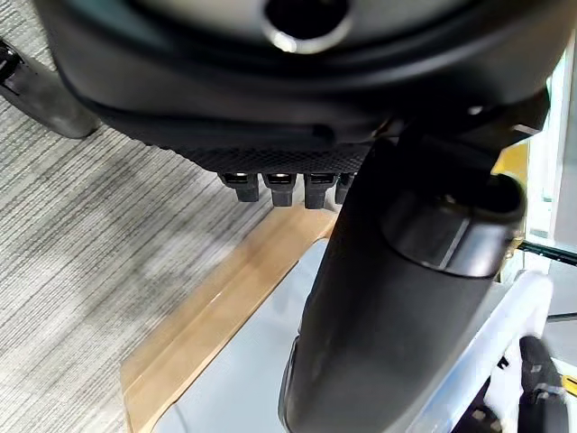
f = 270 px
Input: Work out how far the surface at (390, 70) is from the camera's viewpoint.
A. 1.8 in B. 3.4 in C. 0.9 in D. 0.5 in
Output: A
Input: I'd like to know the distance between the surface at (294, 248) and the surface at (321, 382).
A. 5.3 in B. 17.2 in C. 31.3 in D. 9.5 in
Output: B
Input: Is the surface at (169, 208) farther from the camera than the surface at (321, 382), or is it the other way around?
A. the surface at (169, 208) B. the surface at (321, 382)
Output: A
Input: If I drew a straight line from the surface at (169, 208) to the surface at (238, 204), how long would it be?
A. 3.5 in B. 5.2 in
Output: B
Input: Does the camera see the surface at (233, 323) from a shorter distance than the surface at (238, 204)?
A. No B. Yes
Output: B
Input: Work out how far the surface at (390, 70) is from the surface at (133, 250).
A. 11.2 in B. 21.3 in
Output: B
